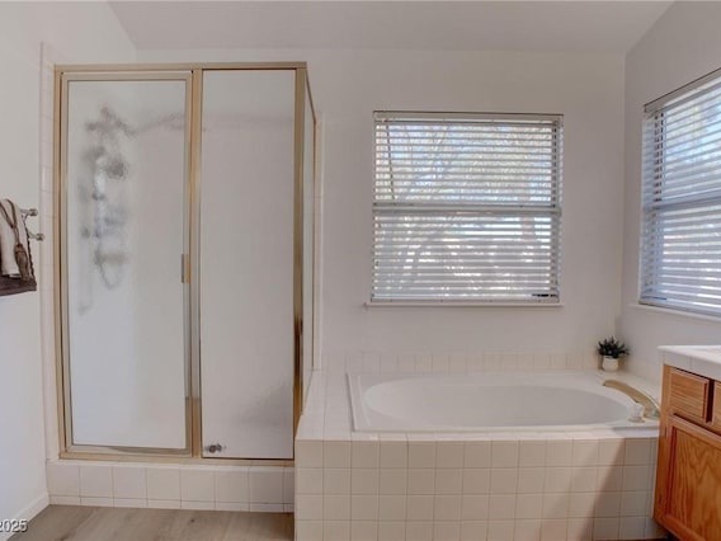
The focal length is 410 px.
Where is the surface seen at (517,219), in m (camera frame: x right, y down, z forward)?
(1.00, -0.33, 2.63)

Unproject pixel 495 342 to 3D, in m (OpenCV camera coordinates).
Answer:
(0.87, 0.46, 2.66)

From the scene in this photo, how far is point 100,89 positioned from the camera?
207 cm

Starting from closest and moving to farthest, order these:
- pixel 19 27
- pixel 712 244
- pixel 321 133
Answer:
pixel 19 27 < pixel 712 244 < pixel 321 133

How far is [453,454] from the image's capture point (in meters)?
1.62

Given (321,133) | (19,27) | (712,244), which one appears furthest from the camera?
(321,133)

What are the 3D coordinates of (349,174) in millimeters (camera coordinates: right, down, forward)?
(-67, -598, 2582)

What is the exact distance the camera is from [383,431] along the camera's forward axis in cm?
169

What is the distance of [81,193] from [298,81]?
4.04ft

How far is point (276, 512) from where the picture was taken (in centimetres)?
192

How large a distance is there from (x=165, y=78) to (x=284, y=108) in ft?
1.90

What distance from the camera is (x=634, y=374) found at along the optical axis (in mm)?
2542

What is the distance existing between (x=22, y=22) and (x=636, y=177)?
10.6 feet

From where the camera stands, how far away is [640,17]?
2.35 metres

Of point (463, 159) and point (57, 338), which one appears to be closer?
point (57, 338)

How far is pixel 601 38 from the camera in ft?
8.18

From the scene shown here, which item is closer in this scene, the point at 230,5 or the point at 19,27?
the point at 19,27

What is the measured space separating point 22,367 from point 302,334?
121cm

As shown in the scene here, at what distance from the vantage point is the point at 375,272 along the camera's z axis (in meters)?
2.63

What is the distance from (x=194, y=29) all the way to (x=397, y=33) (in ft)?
3.93

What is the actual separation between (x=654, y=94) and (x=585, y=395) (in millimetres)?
1771

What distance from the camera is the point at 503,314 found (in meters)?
2.66

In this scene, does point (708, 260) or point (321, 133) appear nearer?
point (708, 260)
